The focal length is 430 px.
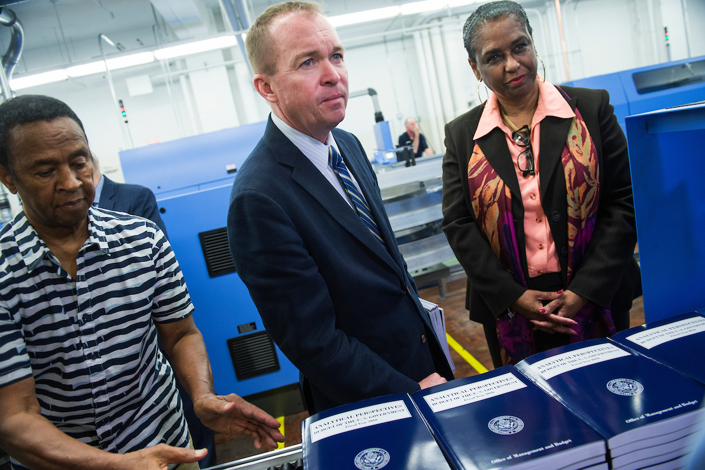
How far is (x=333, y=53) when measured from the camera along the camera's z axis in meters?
1.12

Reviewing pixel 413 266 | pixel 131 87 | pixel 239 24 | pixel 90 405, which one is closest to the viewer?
pixel 90 405

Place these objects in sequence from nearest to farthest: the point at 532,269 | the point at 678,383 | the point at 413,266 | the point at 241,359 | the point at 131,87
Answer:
the point at 678,383 → the point at 532,269 → the point at 241,359 → the point at 413,266 → the point at 131,87

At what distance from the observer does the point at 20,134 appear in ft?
3.05

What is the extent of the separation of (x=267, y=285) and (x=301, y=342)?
15cm

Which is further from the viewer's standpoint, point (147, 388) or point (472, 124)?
point (472, 124)

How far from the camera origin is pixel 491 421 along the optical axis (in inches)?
26.3

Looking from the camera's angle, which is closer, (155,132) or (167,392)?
(167,392)

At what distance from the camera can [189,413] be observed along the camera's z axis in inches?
90.5

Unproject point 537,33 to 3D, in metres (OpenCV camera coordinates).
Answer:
(4.49, -4.89, 10.45)

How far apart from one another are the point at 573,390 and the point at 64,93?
11.9 meters

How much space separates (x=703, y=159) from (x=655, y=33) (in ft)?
38.9

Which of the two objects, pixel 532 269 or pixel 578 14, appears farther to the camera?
pixel 578 14

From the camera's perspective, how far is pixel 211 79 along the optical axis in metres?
9.11

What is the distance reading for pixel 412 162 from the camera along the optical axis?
4254 mm

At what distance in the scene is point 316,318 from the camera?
3.30 feet

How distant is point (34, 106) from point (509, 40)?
49.2 inches

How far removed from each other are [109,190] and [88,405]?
62.2 inches

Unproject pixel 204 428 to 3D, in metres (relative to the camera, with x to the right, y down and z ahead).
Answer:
(-0.81, 1.07, 2.37)

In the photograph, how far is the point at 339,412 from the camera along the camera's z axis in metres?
0.80

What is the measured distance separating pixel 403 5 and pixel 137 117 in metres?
6.41

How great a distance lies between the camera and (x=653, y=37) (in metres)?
10.0

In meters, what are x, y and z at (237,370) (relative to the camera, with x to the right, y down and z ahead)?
(-0.75, 0.88, 2.78)
